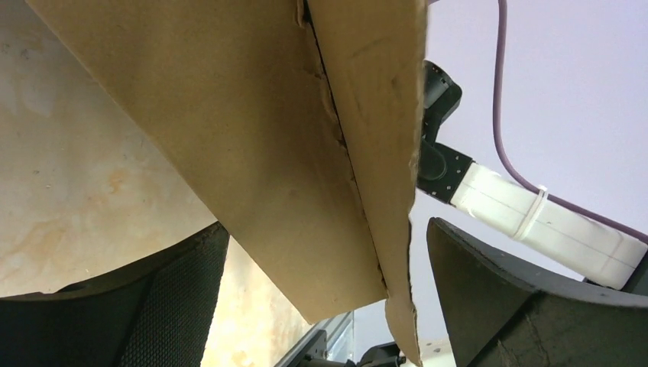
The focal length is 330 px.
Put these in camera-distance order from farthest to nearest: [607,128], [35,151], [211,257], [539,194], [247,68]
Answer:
[607,128]
[539,194]
[35,151]
[211,257]
[247,68]

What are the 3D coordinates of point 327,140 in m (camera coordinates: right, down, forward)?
(-0.001, -0.015, 0.116)

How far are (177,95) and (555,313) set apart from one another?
10.9 cm

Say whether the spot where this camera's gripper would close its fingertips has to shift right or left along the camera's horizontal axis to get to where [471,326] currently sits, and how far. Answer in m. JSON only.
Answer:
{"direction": "right", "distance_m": 0.044}

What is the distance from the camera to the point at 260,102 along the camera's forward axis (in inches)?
4.07

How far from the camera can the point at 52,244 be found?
0.162 m

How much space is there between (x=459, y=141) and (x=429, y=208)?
0.501 feet

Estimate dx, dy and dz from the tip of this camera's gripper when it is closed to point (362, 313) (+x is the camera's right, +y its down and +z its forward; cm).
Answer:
(7.5, 27.3, 59.4)

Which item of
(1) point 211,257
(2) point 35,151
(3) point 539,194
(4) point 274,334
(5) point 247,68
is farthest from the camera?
(4) point 274,334

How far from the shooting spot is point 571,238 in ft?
1.094

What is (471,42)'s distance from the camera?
67.8 centimetres

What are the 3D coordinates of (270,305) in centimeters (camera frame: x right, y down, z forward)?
(-6.7, 14.0, 37.9)

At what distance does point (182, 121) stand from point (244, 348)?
0.290 m

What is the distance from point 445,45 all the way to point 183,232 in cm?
65.9

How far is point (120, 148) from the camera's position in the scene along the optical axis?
0.197m

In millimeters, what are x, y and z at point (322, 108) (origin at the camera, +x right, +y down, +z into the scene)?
(-2, -24, 107)

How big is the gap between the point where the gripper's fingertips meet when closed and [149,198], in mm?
138

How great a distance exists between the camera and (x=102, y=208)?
186 millimetres

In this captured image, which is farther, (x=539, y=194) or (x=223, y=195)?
(x=539, y=194)

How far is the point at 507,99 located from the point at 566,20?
0.584ft

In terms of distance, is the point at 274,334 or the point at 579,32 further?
the point at 579,32

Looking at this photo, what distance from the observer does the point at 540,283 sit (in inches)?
3.03

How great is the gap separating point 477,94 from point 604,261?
43.5 centimetres

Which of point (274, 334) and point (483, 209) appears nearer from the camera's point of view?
point (483, 209)

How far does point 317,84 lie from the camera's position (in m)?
0.101

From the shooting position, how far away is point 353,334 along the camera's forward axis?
744mm

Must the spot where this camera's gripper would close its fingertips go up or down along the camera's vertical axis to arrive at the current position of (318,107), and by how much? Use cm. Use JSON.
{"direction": "up", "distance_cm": 4.4}
